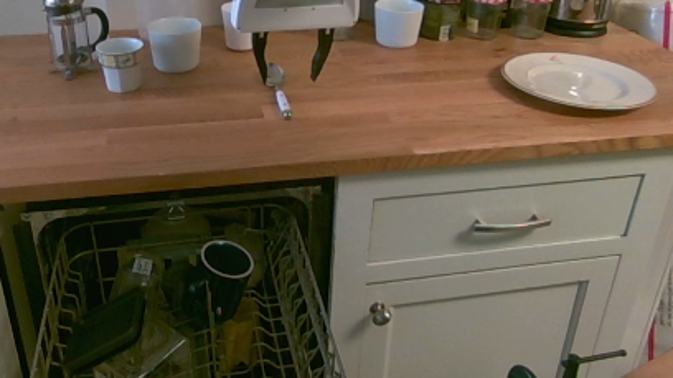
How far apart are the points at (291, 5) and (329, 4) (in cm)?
6.1
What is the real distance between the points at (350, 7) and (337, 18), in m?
0.03
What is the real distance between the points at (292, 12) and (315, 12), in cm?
3.7
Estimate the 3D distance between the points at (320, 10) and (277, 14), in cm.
6.8
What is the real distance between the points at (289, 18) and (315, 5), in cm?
4.5
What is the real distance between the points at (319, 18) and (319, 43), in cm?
4.7
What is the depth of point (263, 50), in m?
1.03
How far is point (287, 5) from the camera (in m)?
1.00
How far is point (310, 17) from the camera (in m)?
1.01
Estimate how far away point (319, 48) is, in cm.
105.3
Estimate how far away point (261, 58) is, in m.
1.04
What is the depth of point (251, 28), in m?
1.00
